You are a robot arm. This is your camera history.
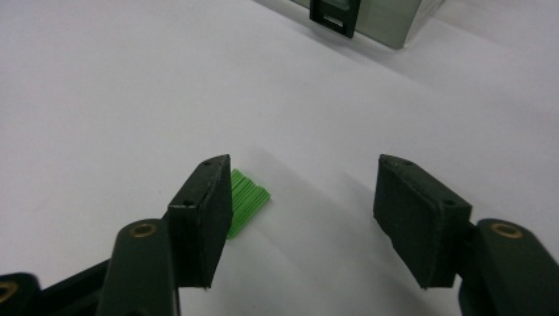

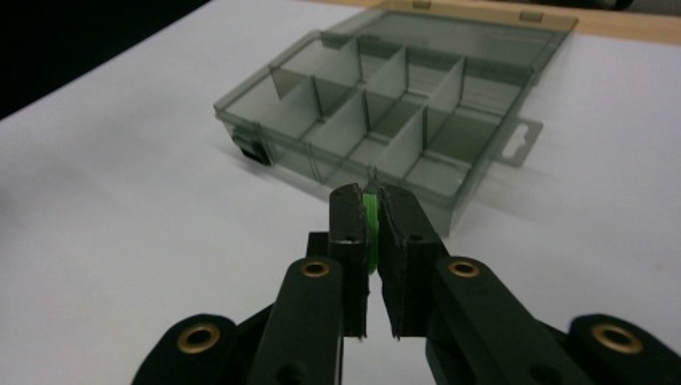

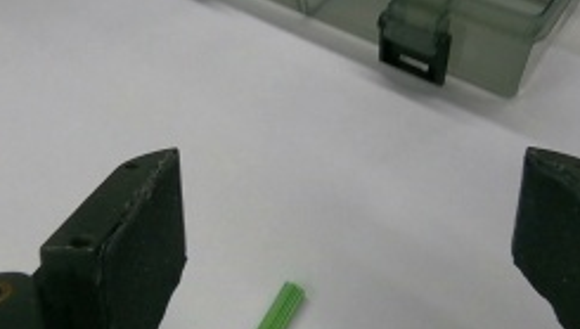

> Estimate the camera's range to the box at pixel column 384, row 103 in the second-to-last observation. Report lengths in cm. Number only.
24.3
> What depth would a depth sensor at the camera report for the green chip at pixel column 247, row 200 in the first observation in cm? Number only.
11.7
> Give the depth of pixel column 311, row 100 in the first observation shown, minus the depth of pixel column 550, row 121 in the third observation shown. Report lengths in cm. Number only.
-3.9
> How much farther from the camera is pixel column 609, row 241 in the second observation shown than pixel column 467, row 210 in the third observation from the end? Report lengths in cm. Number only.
12.4
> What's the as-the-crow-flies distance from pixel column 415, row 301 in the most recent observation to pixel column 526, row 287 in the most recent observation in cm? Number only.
3.3
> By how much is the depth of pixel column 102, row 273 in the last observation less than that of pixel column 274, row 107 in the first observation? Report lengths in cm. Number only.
7.4
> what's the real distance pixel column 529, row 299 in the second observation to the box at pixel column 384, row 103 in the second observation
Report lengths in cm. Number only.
14.9
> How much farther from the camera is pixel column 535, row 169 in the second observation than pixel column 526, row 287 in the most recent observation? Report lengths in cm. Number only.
7.9
